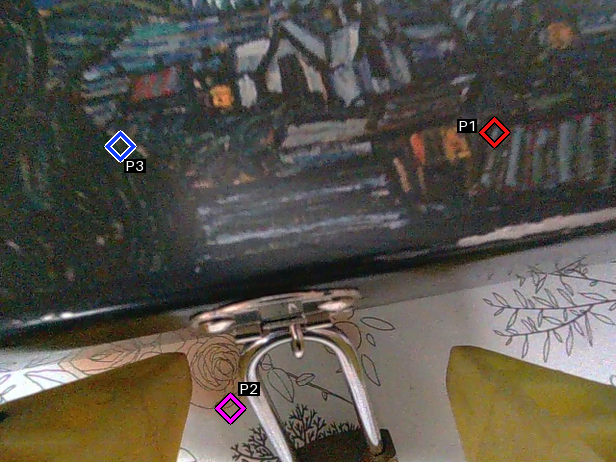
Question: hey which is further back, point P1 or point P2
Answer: point P2

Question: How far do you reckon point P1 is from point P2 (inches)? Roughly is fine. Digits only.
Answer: 4

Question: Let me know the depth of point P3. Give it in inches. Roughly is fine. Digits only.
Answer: 2

